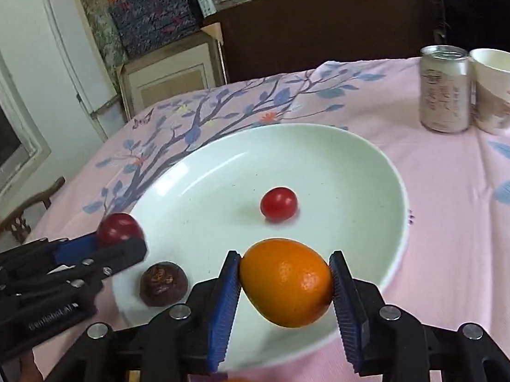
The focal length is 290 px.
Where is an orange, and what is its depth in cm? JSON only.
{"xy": [288, 283], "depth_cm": 10.0}
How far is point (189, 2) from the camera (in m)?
1.050
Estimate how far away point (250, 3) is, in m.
0.942
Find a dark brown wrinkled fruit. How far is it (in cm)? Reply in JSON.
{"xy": [163, 283], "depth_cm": 19.3}
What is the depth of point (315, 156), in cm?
28.8
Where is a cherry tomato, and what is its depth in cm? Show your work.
Location: (279, 203)
Endpoints: (264, 215), (295, 194)
Apparent span = √((295 − 264)² + (215 − 194)²) = 37 px
Real span ≈ 3.2 cm
Distance = focal length × real span ÷ apparent span = 290 × 3.2 ÷ 37 = 25.1 cm
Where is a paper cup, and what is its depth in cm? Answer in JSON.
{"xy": [499, 89], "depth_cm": 21.8}
